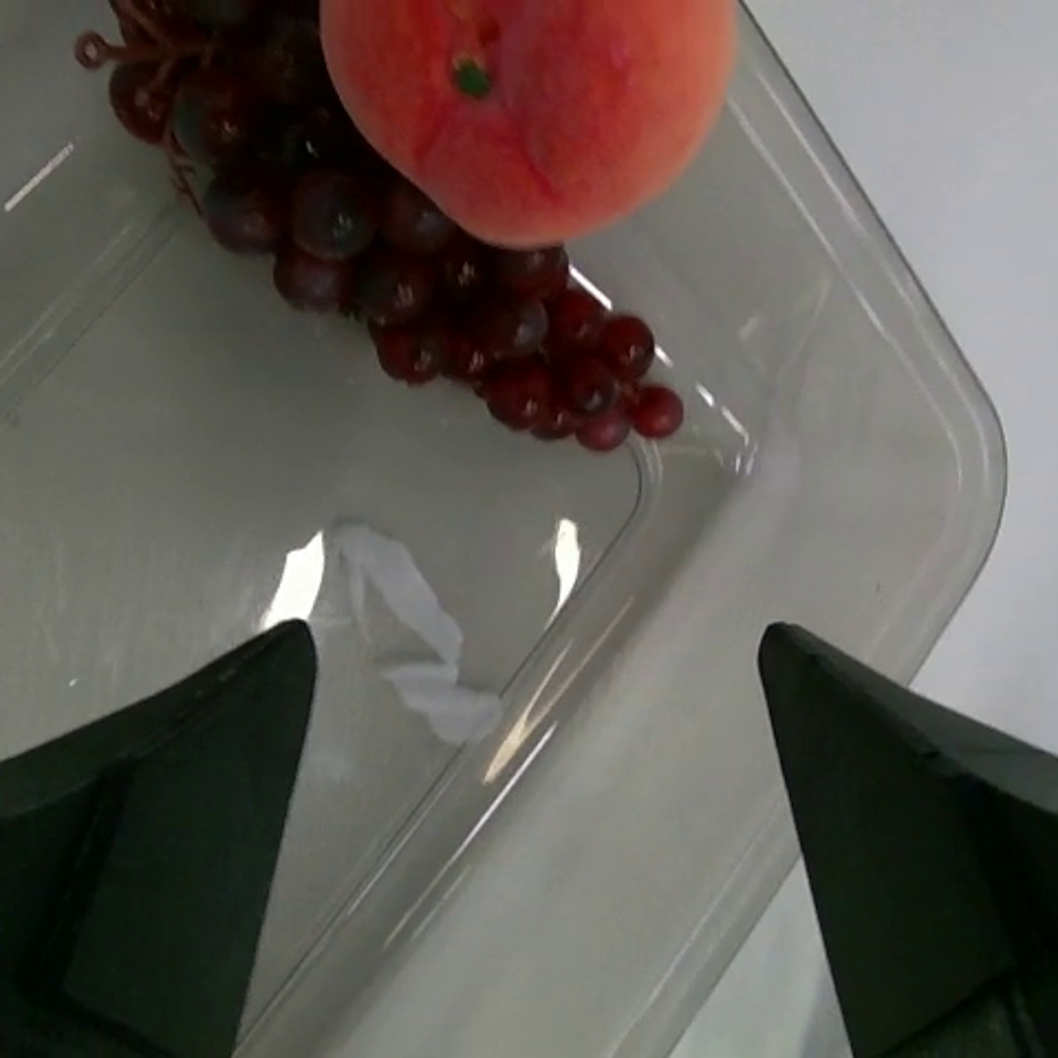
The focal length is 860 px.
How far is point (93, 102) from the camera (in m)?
0.219
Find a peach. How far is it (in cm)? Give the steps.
Pixel: (525, 100)
Opposite edges: (355, 123), (713, 123)
Size in pixels = 713 - 355 = 358 px
Real size ~ 7.1 cm
Distance from the camera = focal length * real size / size in pixels = 860 * 7.1 / 358 = 17.1 cm
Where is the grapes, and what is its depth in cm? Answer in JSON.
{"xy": [486, 331], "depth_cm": 23.8}
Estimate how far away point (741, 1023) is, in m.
0.399
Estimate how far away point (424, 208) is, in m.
0.204
